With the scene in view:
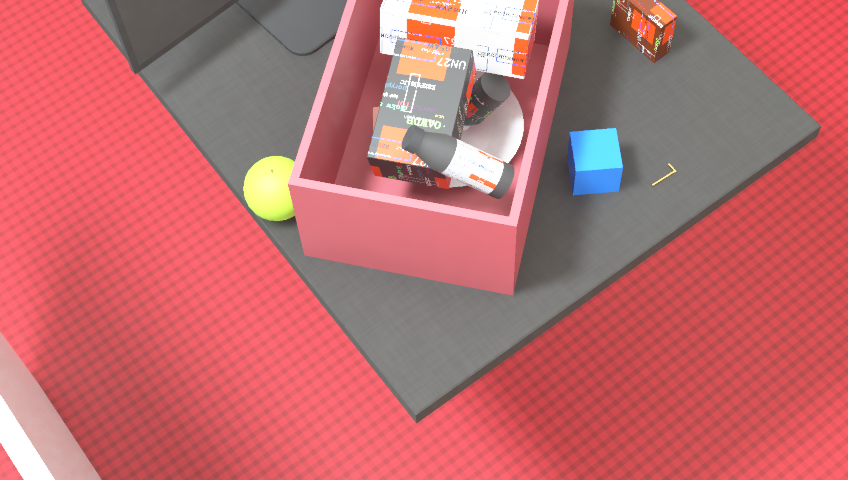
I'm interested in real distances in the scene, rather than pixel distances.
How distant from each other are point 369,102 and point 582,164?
0.30 m

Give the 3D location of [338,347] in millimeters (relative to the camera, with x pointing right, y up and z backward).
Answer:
(-164, -206, -2605)

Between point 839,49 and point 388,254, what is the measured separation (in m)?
1.64

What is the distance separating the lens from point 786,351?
8.430 ft

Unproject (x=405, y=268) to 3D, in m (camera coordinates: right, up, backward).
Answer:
(-0.022, -0.034, -1.635)

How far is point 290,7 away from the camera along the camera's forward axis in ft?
6.03

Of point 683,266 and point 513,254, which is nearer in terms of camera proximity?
point 513,254

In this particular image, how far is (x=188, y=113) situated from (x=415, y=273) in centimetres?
38.4

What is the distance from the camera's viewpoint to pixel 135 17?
1.63m

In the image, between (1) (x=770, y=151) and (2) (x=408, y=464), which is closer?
(1) (x=770, y=151)

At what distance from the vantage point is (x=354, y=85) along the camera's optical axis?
1720 millimetres

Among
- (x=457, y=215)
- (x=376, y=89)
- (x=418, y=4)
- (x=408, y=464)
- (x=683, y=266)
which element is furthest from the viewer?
(x=683, y=266)

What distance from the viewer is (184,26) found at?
67.34 inches

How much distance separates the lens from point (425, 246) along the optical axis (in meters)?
1.57

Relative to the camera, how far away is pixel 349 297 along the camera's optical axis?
1.64 meters

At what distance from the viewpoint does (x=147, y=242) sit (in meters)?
2.73

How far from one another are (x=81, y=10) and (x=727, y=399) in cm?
162.3
